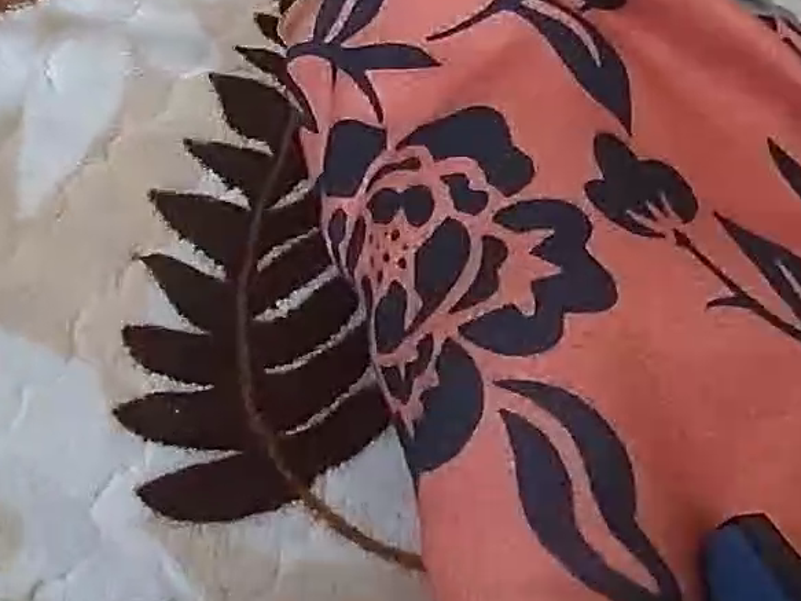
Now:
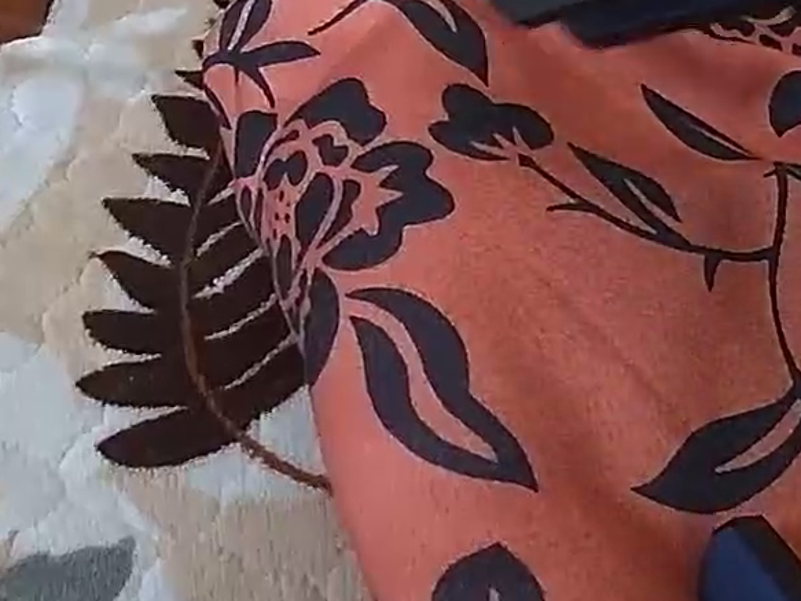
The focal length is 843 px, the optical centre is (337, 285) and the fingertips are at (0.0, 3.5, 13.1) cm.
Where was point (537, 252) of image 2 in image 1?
[704, 343]
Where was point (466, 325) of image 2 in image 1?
[631, 438]
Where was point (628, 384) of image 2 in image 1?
[772, 493]
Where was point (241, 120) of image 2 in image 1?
[335, 128]
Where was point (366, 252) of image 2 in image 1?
[519, 334]
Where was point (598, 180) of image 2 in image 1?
[752, 264]
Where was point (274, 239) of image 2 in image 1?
[377, 282]
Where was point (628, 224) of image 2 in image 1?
[784, 322]
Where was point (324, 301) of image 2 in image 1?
[460, 380]
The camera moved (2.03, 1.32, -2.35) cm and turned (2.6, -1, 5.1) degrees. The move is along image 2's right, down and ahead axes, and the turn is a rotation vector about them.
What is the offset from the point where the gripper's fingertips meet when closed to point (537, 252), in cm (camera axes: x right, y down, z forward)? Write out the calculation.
In image 1: (704, 343)
Lens distortion: too large to triangulate
Depth by eye ≈ 13.1 cm
Right of the camera = (x − centre x) × depth / focal length = (537 − 337) × 13.1 / 843 = 3.1 cm
Down from the camera = (y − centre y) × depth / focal length = (252 − 285) × 13.1 / 843 = -0.5 cm
From the fingertips = (right, down, depth) − fingertips = (3.1, -0.5, 13.1) − (0.0, 3.5, 13.1) = (3.1, -4.0, 0.0) cm
Would closing now pinch that exact spot? no
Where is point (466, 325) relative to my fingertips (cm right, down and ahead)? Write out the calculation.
In image 1: (631, 438)
Lens distortion: significant, but it mostly cancels in the depth
Corrected for the turn = (631, 438) rotated by (-2.6, 1, -5.1) degrees = (665, 451)
Parallax in x = 665 − 466 = 199 px
Pixels from centre = 665 − 337 = 328 px
Depth = (focal length × move right − pixels from centre × move ahead) / parallax = (843 × 2.03 − 328 × (-2.35)) / 199 = (1711.29 − (-770.8)) / 199 = 2482.09 / 199 = 12.5 cm
Right of the camera = (x − centre x) × depth / focal length = (466 − 337) × 12.5 / 843 = 1.9 cm
Down from the camera = (y − centre y) × depth / focal length = (325 − 285) × 12.5 / 843 = 0.6 cm
From the fingertips = (right, down, depth) − fingertips = (1.9, 0.6, 12.5) − (0.0, 3.5, 13.1) = (1.9, -2.9, -0.6) cm
Would closing now pinch that exact spot? no
